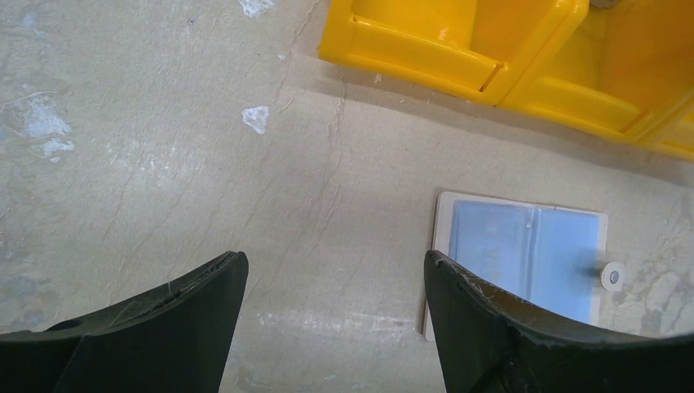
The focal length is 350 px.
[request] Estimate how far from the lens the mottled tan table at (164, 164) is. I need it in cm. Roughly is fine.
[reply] 20 cm
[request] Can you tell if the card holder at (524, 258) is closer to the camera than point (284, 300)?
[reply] No
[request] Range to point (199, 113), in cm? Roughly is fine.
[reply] 20 cm
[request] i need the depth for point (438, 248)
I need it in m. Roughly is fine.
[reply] 0.24 m
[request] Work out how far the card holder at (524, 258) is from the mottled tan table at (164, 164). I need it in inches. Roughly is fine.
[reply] 10 in
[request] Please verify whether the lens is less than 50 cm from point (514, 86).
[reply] Yes
